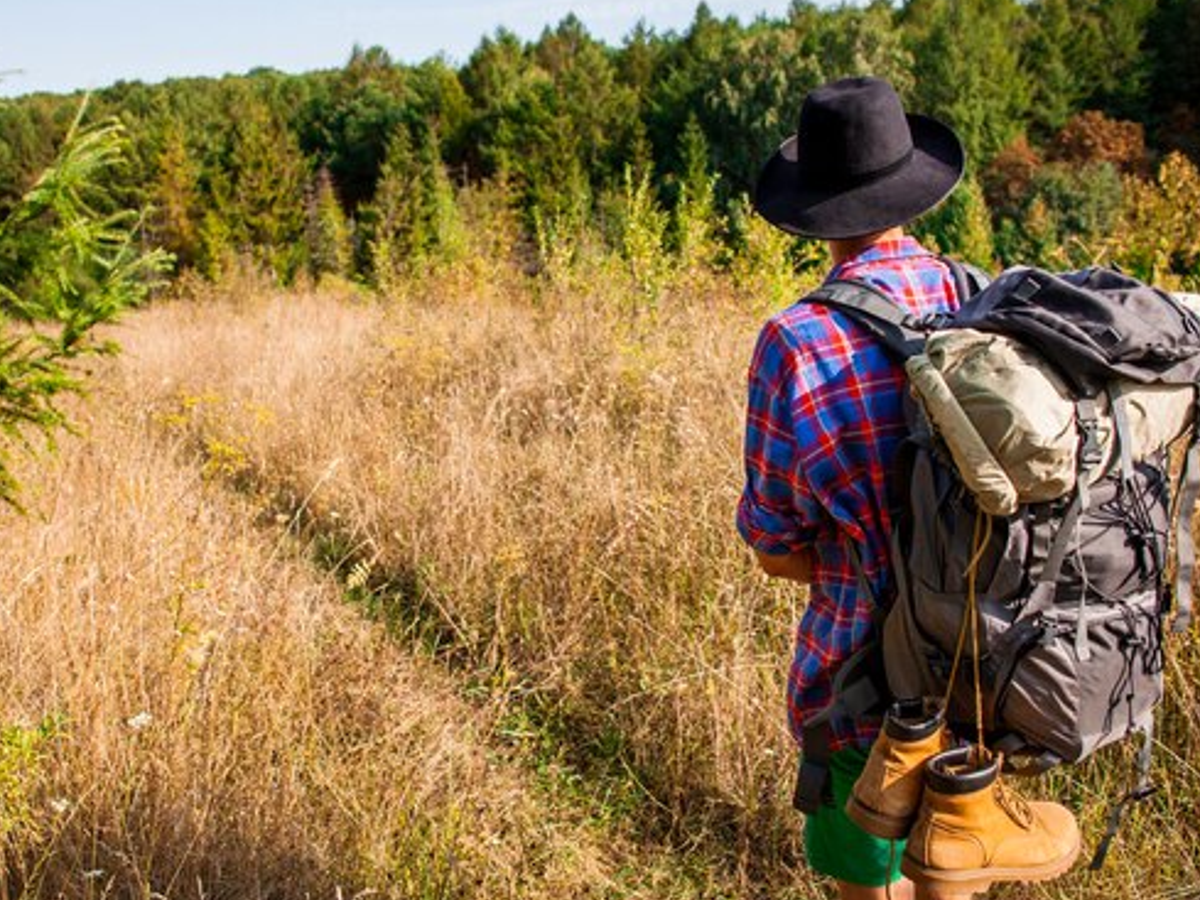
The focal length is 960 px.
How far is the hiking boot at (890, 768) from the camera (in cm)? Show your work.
Opposite edges: (927, 714), (876, 837)
Real size: about 20.9 cm
Apparent size = sqrt((927 - 876)^2 + (837 - 714)^2) = 133 px
Distance from the camera = focal length * real size / apparent size = 960 * 20.9 / 133 = 150.9 cm
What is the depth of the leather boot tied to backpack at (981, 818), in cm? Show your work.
Opposite edges: (906, 839), (1080, 838)
Real size: about 26.2 cm
Apparent size = sqrt((1080 - 906)^2 + (839 - 838)^2) = 174 px
Distance from the camera = focal length * real size / apparent size = 960 * 26.2 / 174 = 144.6 cm
